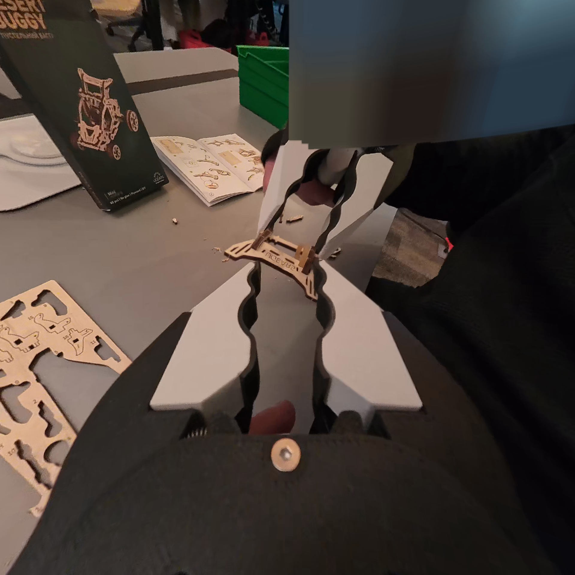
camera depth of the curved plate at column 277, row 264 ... 14.2 cm.
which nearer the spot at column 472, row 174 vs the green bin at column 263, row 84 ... The spot at column 472, row 174.
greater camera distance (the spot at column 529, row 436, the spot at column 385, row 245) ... The spot at column 385, row 245.
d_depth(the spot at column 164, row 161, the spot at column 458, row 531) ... 34.5 cm.
